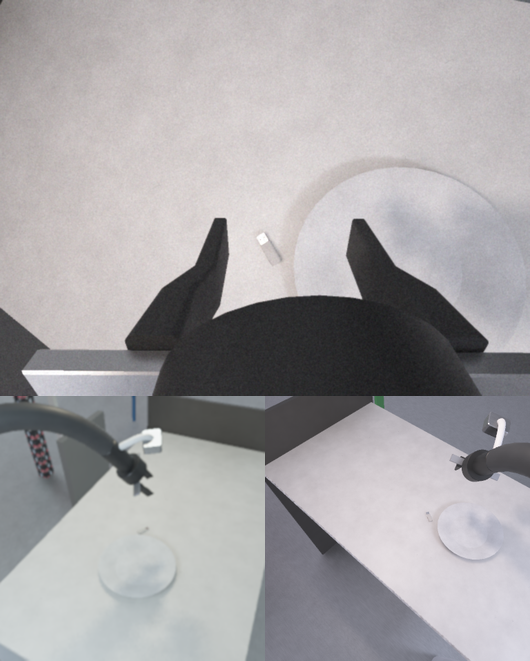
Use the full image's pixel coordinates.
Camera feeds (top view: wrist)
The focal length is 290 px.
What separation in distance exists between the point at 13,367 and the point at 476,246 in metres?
1.65

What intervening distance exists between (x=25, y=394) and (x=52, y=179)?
180.1cm

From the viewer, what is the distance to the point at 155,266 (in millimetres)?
403

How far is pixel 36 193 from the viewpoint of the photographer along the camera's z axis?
18.68 inches

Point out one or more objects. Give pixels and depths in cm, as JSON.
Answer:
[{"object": "USB stick", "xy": [268, 249], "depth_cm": 35.8}, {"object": "plate", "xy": [421, 244], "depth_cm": 32.0}]

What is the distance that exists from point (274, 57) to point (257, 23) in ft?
0.20

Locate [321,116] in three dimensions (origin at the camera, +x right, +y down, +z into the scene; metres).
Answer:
(0.073, -0.106, 0.370)

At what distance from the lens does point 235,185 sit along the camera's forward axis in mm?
389

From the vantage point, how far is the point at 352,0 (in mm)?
379

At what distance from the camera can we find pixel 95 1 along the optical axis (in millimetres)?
495

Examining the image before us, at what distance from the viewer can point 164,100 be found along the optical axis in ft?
1.42

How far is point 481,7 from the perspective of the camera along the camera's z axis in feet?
1.11

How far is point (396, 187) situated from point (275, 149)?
155 millimetres

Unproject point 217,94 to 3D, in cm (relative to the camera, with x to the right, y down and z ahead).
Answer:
(-6.9, -15.0, 41.2)

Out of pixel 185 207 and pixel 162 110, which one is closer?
pixel 185 207

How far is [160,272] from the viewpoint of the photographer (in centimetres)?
40.0

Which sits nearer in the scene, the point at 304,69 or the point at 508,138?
the point at 508,138

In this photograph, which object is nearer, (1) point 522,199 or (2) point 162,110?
(1) point 522,199
